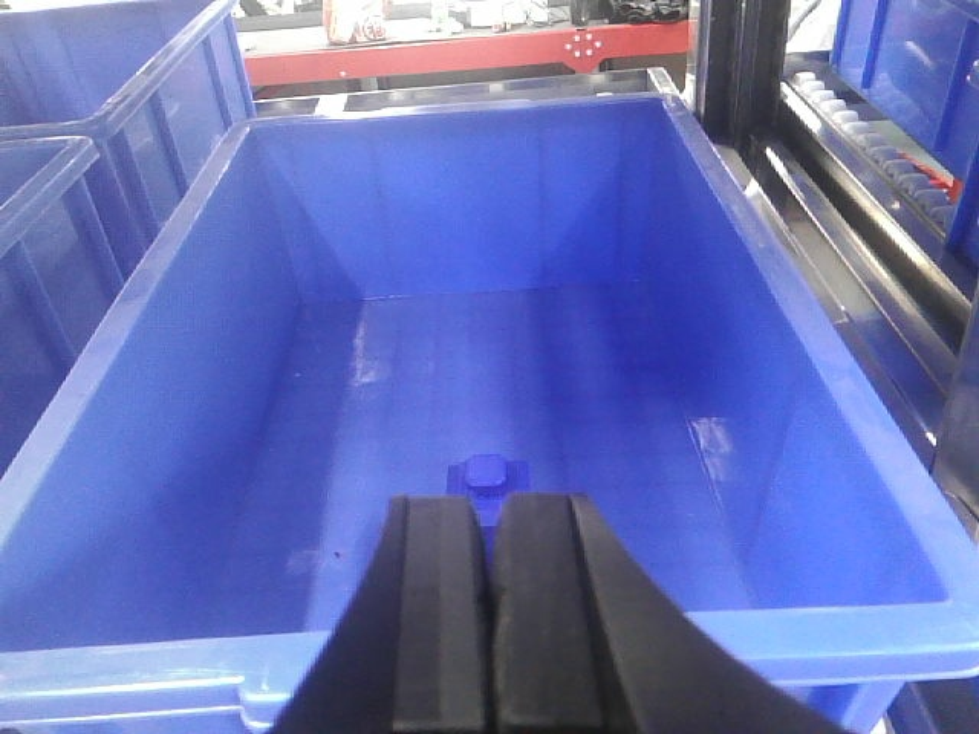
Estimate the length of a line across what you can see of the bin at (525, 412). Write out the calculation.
Physical size ≈ 35.4 cm
Edge pixels: (44, 414), (884, 412)
Size in the image = sqrt((884 - 44)^2 + (414 - 412)^2) = 840 px
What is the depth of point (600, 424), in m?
0.54
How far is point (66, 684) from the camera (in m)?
0.23
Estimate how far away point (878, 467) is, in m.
0.28
